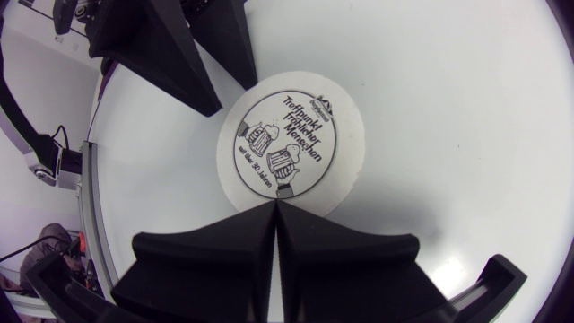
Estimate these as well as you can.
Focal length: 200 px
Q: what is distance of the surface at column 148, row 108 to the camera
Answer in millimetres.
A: Roughly 219 millimetres from the viewpoint.
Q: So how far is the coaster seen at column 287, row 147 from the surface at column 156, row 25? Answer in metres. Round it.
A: I get 0.10 metres.
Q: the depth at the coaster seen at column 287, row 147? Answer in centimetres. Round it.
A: Somewhere near 12 centimetres.
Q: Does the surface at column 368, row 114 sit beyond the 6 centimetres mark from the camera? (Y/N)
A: Y
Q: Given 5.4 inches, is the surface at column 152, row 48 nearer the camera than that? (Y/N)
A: Y
